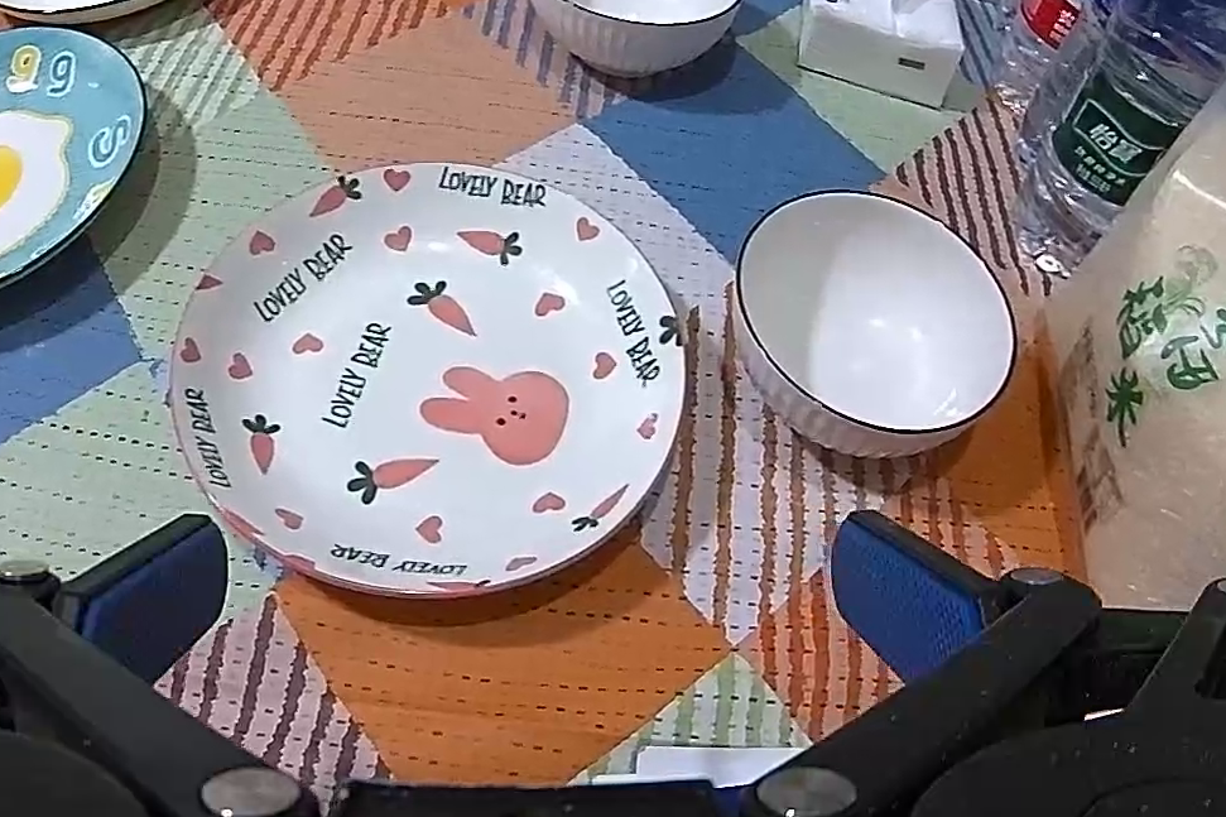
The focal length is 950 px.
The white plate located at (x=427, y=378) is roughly 19.3 cm across.
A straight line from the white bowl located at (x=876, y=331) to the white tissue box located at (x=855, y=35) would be 18.8 cm long.
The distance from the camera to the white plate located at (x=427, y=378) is 37.5 cm.
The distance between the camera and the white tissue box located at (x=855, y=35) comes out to 48.0 cm.
